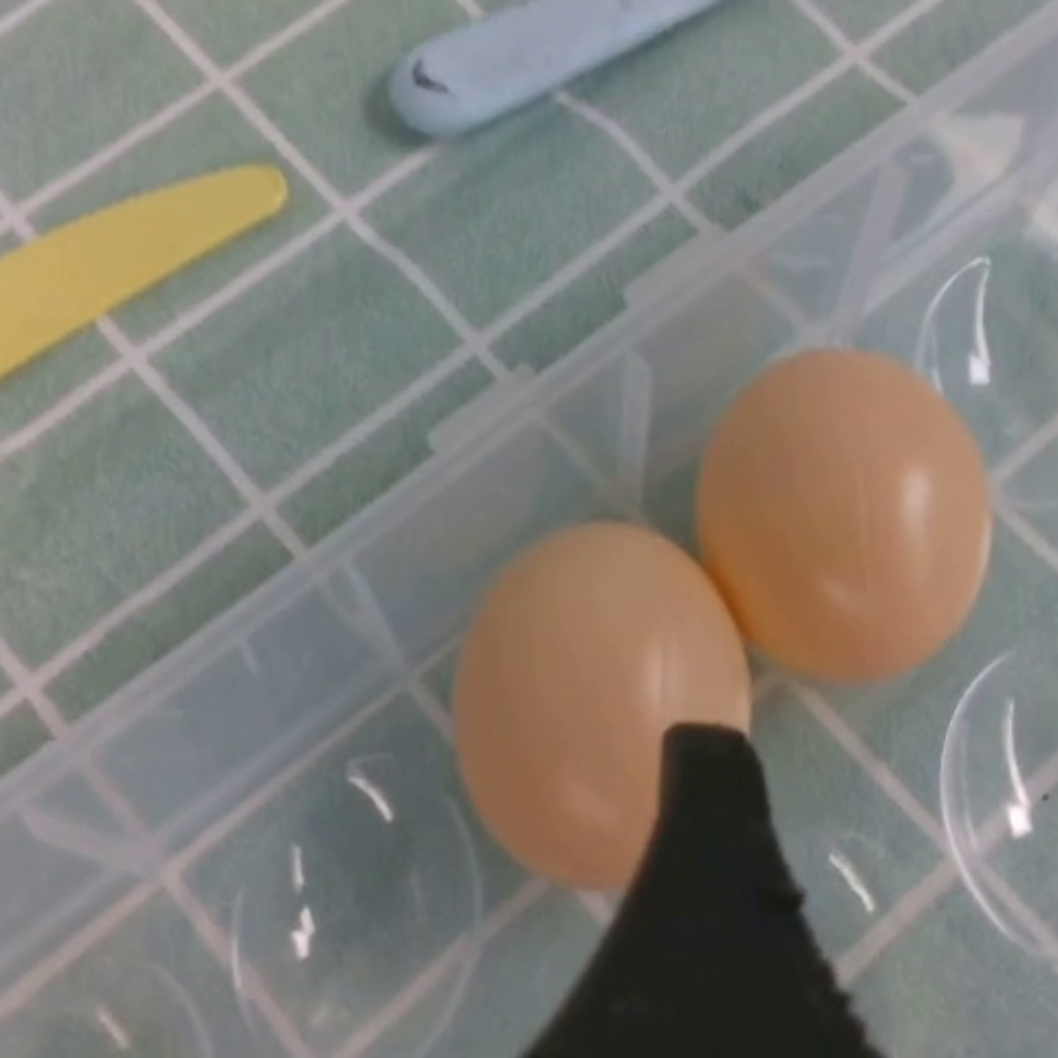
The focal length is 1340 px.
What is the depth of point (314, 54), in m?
0.286
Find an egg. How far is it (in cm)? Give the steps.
Location: (845, 519)
Edges: (844, 351), (844, 679)
Size in pixels = 679 - 351 = 328 px
Actual size: about 5.1 cm
Distance from the camera = focal length * actual size / size in pixels = 1340 * 5.1 / 328 = 20.8 cm
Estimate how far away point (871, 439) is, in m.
0.195
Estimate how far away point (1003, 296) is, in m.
0.256
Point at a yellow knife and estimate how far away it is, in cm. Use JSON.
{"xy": [20, 303], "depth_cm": 25.9}
